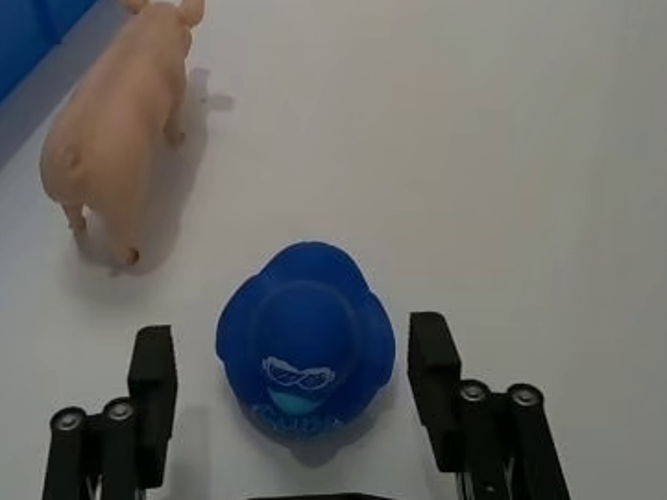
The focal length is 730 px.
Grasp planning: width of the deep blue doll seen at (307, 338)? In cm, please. 4.3cm.
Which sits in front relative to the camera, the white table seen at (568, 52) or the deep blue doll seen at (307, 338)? The deep blue doll.
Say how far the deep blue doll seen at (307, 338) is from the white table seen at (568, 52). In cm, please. 19.8cm.
